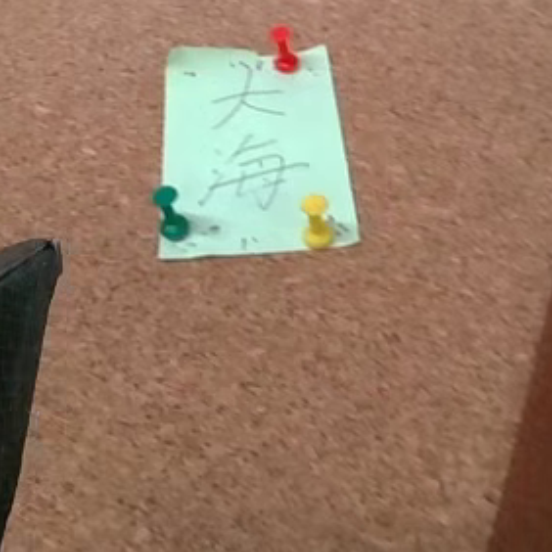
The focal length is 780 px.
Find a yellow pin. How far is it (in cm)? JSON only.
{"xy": [314, 222], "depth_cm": 18.3}
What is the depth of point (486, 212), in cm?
19.2
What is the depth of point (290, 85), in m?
0.230
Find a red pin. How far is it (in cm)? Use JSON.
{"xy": [284, 47], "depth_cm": 23.1}
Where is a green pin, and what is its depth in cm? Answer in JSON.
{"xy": [171, 214], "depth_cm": 19.3}
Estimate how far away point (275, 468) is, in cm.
15.3
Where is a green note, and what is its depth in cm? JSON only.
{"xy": [255, 151], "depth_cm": 21.2}
